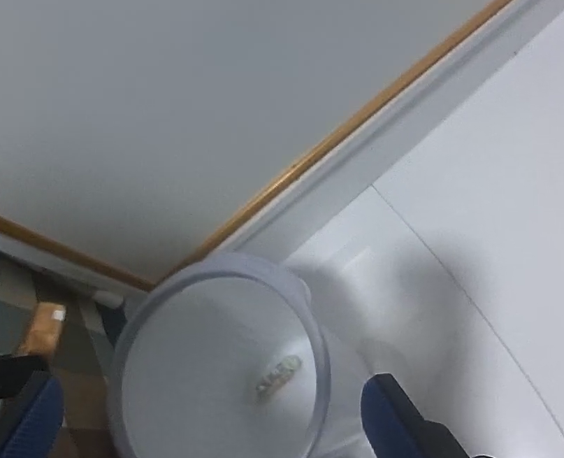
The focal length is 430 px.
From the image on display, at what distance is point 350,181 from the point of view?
0.537 meters

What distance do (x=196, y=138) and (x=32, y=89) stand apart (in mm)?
153

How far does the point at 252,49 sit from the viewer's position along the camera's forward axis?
0.334m

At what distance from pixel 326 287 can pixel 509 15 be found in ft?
1.438

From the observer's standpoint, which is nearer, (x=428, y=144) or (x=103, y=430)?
(x=103, y=430)

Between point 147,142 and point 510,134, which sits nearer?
point 147,142

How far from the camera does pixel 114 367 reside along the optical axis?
348 millimetres

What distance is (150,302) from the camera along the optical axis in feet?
1.179

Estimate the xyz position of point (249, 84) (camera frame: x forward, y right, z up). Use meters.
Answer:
(0.358, -0.025, 0.125)

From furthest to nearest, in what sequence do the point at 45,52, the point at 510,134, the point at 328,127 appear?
1. the point at 510,134
2. the point at 328,127
3. the point at 45,52

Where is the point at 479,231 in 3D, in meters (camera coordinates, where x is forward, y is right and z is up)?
(0.483, 0.240, 0.001)

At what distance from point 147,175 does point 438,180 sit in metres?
0.357

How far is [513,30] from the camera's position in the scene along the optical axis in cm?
48.4

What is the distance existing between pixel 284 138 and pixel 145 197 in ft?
0.489

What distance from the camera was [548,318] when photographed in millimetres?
410

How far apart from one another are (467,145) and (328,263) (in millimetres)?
243

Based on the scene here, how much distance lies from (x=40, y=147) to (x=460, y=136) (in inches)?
19.25

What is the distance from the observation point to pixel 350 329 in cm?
51.4

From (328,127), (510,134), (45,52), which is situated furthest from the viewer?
(510,134)

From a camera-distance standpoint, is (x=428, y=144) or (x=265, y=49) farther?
(x=428, y=144)

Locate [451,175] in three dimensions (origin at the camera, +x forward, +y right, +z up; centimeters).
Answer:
(52.0, 21.8, 6.9)

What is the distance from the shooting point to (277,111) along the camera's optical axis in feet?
1.307

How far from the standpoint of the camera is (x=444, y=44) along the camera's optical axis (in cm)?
44.1
